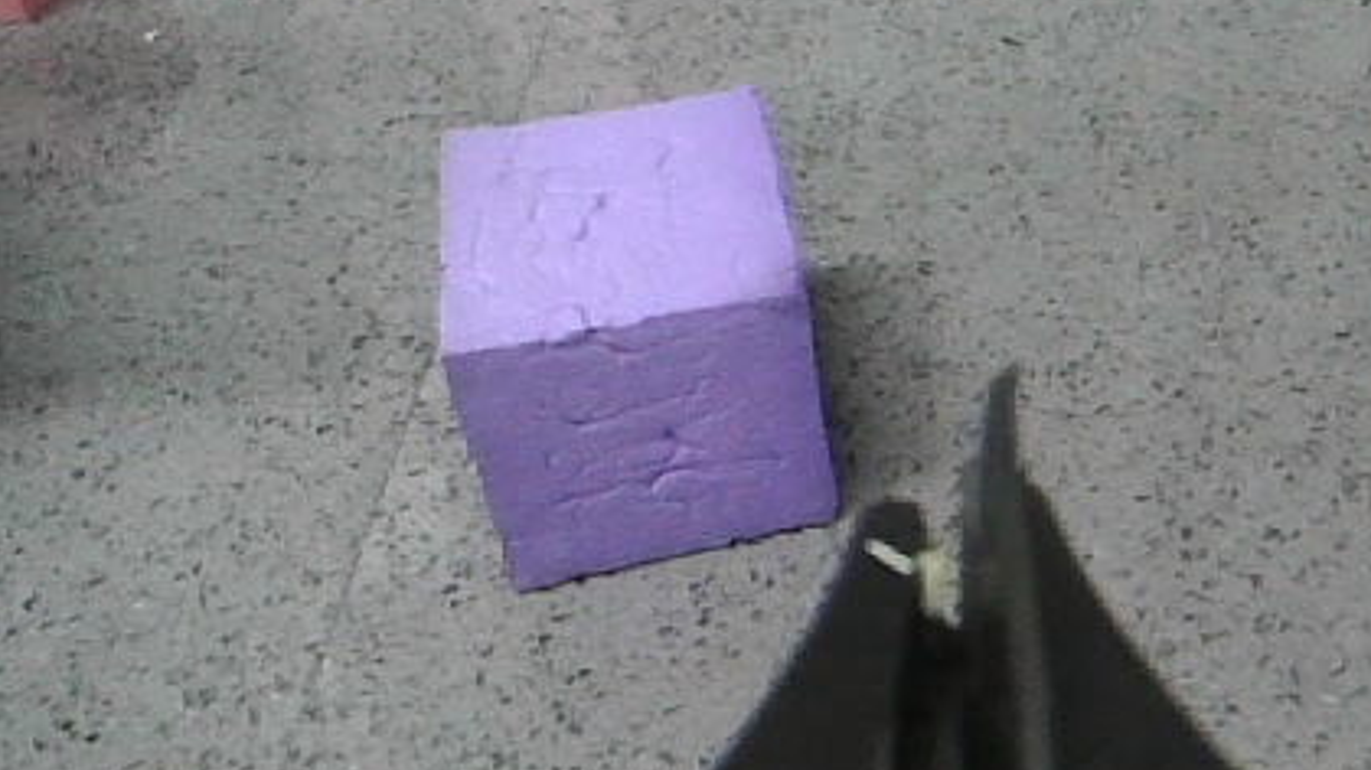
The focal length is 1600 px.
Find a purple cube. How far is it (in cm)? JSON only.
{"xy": [628, 327], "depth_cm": 25.7}
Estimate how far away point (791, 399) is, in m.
0.274
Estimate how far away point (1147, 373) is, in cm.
32.0
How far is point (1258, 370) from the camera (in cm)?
31.9
